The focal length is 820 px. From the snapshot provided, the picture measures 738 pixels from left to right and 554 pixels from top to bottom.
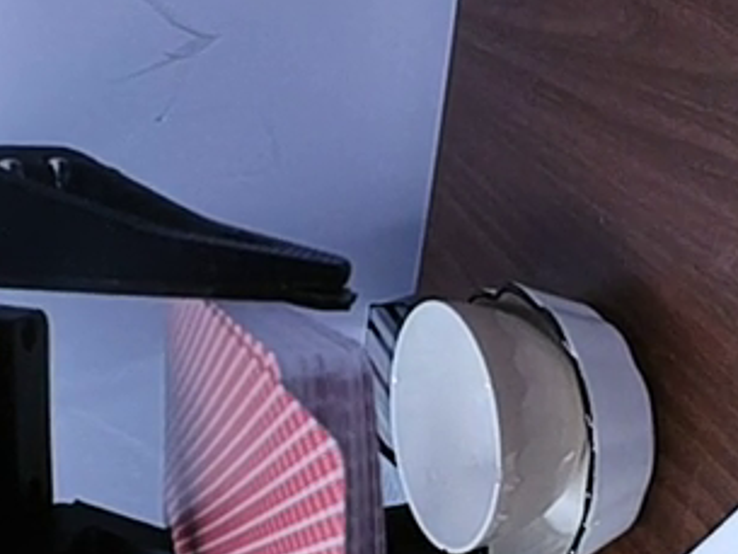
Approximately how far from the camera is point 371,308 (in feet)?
2.13

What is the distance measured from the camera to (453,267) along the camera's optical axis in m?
0.52

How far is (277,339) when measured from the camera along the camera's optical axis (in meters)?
0.11

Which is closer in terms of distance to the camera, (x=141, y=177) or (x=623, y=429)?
(x=623, y=429)

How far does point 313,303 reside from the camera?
141 mm

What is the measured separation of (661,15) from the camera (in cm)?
31.6

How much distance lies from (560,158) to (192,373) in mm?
286

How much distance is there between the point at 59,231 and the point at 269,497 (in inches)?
2.22

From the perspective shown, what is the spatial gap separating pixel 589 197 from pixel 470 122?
126mm

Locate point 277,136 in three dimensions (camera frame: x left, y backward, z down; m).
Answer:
(0.062, -0.553, -0.096)

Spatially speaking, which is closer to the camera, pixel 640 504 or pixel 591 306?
pixel 640 504

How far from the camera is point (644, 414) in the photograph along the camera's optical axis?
1.081ft

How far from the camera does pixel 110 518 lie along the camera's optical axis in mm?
187

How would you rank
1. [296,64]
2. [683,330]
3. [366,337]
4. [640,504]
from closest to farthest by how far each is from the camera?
[683,330]
[640,504]
[296,64]
[366,337]

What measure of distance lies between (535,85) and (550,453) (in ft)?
0.63

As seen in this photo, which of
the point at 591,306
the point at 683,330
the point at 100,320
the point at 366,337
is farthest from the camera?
the point at 366,337

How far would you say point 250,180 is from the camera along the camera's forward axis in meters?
0.56

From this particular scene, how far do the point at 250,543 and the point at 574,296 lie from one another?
0.30 metres

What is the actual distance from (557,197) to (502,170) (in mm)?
58

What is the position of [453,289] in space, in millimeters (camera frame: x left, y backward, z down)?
(-53, -517, 8)

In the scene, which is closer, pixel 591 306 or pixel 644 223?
pixel 644 223

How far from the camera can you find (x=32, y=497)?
0.18 meters

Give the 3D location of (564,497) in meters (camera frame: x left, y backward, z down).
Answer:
(-0.081, -0.324, 0.090)
